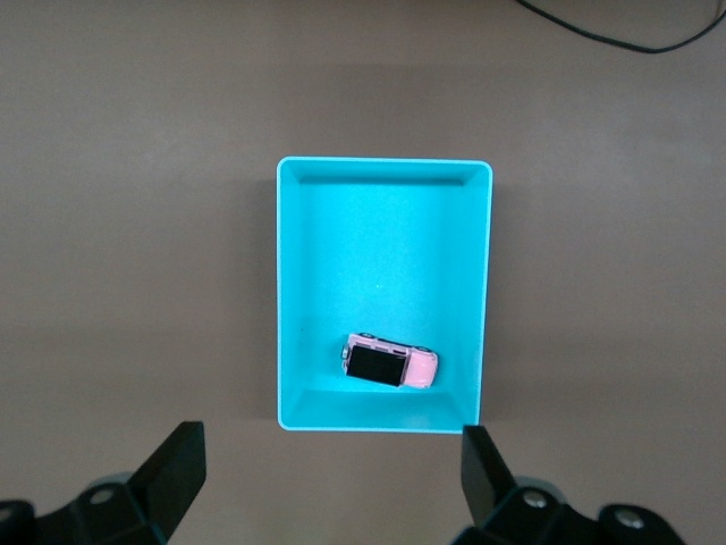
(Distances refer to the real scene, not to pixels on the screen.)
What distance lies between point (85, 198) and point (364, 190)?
37.7 centimetres

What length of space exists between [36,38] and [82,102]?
9.7cm

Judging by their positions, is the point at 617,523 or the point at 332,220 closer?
the point at 617,523

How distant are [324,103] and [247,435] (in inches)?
18.46

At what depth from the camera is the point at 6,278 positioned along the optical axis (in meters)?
0.60

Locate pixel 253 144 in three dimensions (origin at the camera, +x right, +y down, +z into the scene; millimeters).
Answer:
(-149, -171, 580)

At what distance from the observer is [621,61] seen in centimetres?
56.4

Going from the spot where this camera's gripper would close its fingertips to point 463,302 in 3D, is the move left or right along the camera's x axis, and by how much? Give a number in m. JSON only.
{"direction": "right", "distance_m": 0.134}

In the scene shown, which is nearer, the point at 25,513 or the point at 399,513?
the point at 25,513

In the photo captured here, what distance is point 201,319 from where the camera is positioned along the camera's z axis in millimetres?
605

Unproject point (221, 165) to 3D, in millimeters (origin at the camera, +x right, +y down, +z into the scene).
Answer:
(-192, -145, 583)

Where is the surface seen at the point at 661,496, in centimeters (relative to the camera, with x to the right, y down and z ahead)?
(42.5, 31.9, 62.5)

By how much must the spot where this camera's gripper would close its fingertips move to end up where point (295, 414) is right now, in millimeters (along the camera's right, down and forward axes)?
(-76, 114, 378)

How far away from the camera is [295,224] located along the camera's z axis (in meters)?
0.56

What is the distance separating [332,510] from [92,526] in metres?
0.61

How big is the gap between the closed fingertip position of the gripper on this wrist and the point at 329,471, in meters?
0.52

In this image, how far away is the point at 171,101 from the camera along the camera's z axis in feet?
1.89

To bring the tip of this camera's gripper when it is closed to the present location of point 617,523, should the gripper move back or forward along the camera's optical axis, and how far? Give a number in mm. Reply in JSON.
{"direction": "back", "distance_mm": 70}

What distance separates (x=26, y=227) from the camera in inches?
23.32

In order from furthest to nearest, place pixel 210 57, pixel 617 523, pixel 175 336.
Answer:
pixel 175 336
pixel 210 57
pixel 617 523

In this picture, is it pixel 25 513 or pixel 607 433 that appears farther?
pixel 607 433

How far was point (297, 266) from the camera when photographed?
22.54 inches

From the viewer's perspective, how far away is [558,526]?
96mm

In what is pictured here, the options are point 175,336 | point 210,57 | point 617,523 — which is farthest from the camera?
point 175,336

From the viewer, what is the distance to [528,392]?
0.61 meters

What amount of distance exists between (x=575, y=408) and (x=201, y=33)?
2.346ft

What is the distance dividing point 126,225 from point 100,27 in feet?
0.84
